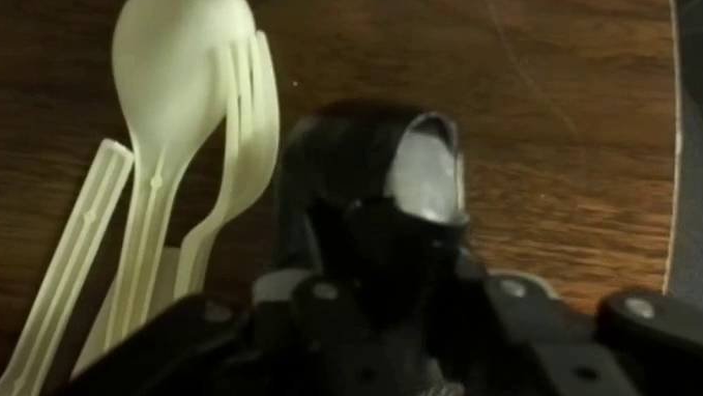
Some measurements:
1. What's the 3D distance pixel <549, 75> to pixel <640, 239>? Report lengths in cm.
About 6.3 cm
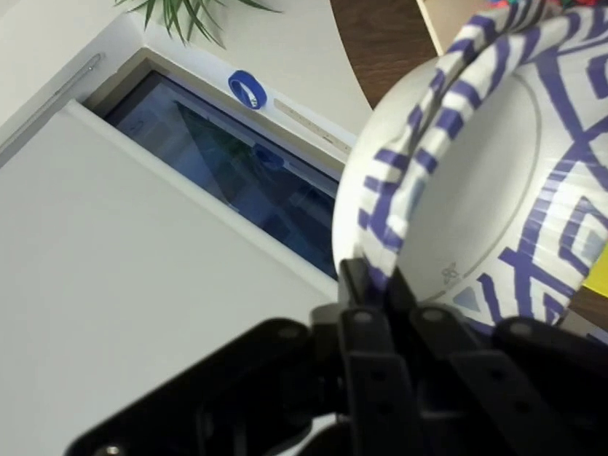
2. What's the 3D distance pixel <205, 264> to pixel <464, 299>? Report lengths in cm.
About 102.6 cm
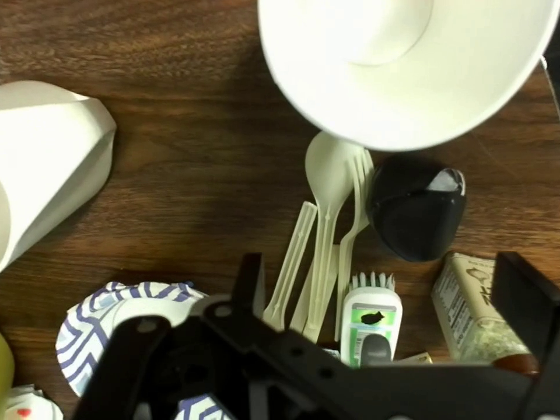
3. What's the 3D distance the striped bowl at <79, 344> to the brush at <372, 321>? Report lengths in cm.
About 21.0 cm
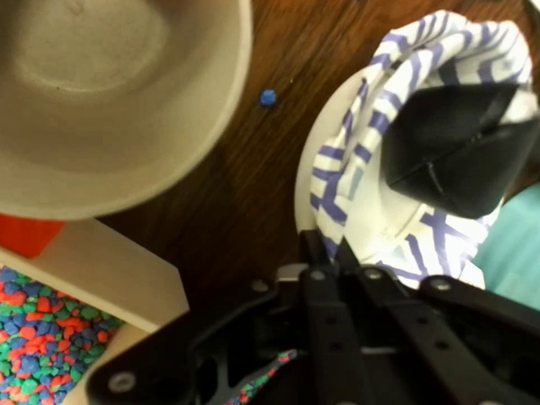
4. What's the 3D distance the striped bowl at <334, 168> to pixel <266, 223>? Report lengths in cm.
About 9.8 cm
